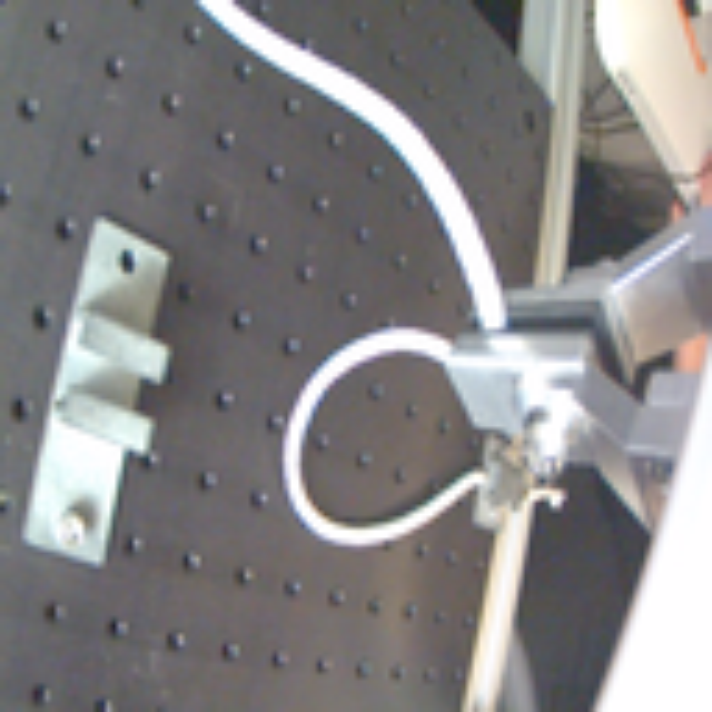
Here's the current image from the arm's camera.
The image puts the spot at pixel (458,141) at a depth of 31.1 cm.
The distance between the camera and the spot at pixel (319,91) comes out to 25.3 cm.
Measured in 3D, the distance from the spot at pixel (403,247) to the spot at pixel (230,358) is 10.1 cm.
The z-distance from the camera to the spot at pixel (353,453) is 26.8 cm.
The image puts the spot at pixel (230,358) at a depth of 22.9 cm.
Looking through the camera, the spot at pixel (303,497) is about 24.6 cm away.
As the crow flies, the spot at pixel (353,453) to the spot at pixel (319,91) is 12.3 cm.
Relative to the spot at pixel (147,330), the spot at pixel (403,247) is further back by 8.2 cm.
